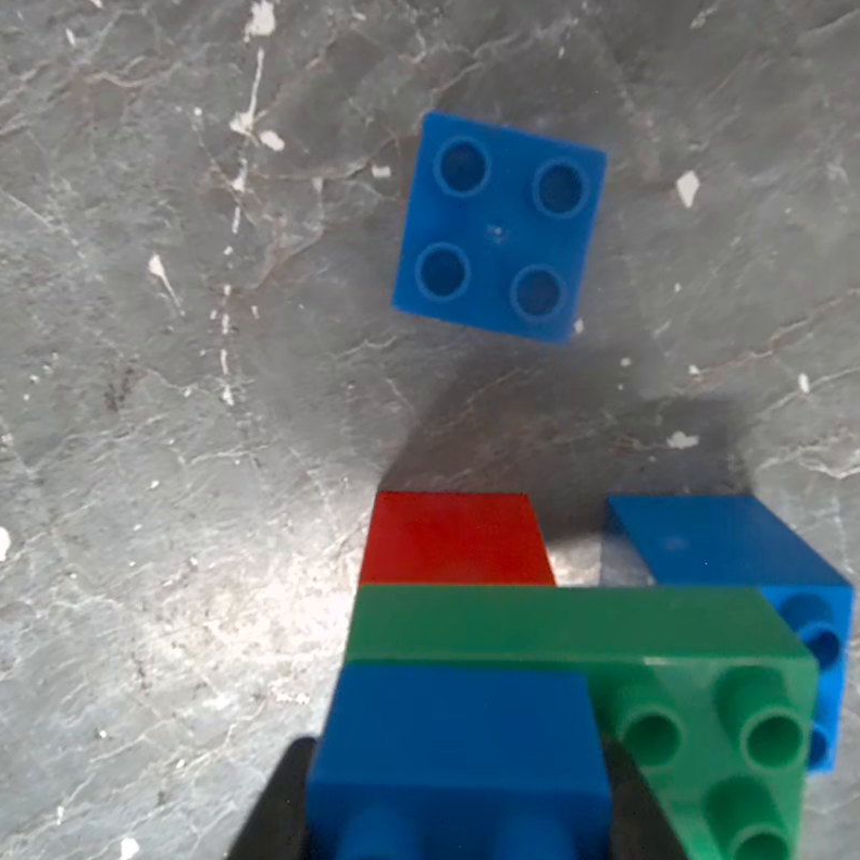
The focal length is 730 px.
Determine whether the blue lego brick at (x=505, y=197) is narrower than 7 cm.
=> Yes.
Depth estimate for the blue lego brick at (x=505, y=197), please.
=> 11.6 cm.
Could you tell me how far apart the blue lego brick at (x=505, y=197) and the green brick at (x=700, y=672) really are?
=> 6.9 cm.
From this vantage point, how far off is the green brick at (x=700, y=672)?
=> 9.1 cm.
